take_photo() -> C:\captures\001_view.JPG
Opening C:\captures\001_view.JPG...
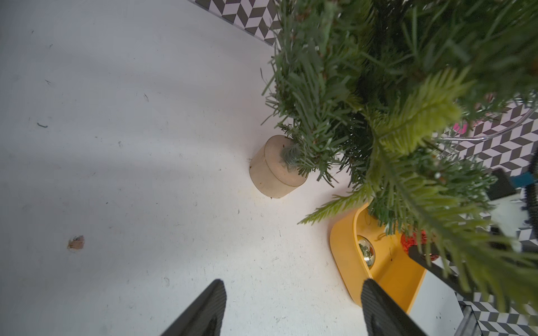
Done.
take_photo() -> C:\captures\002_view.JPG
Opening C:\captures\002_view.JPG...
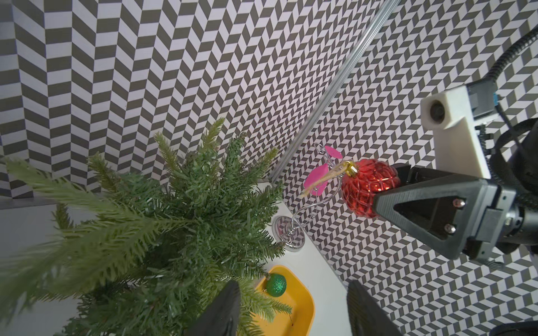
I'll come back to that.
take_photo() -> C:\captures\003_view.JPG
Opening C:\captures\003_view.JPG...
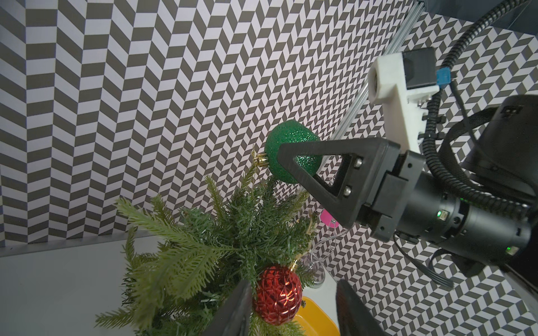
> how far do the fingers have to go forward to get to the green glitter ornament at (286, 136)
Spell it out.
Ten centimetres.
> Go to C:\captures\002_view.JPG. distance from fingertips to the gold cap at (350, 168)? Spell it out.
Twelve centimetres.
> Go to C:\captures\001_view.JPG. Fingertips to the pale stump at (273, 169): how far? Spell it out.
Seventeen centimetres.
